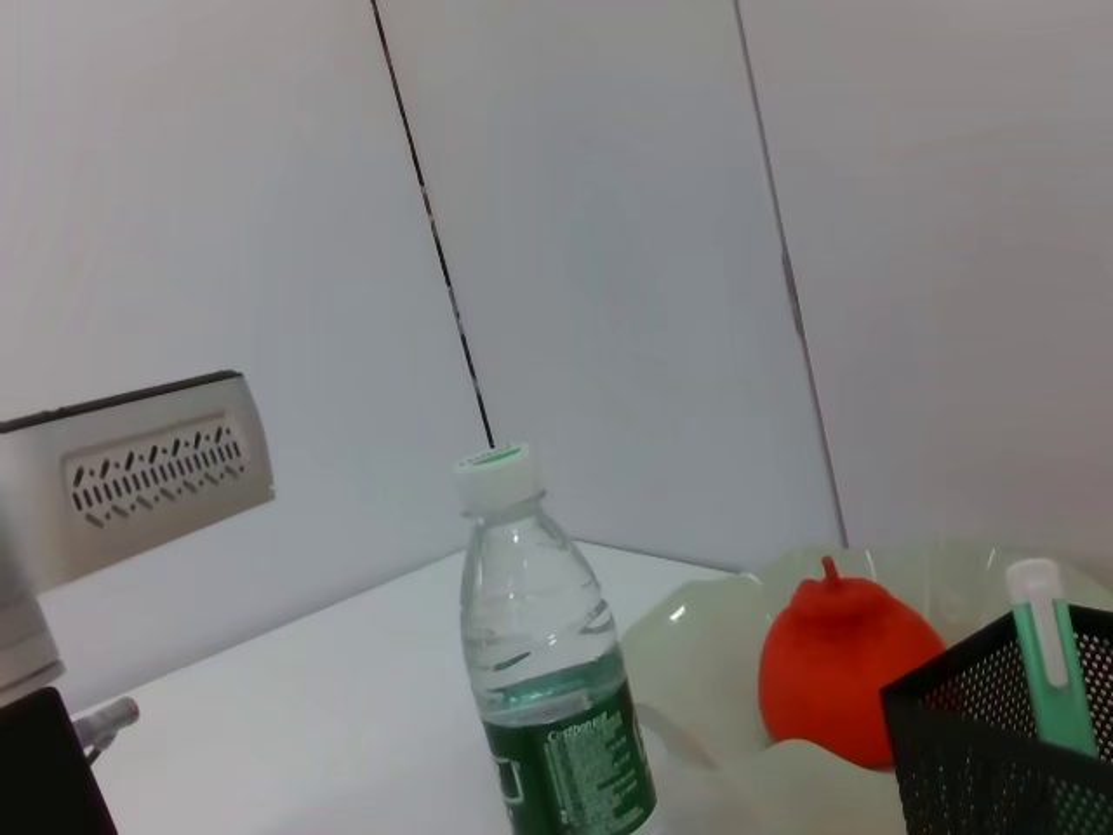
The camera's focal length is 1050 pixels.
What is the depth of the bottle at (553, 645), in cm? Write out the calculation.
Actual size ≈ 5.8 cm
Opposite edges: (468, 666), (617, 630)
Size in pixels = √((617 - 468)² + (666 - 630)²) = 153 px
Depth = focal length × actual size / size in pixels = 1050 × 5.8 / 153 = 39.8 cm
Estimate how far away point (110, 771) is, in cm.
65.9
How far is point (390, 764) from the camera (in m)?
0.576
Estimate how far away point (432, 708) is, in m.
0.633
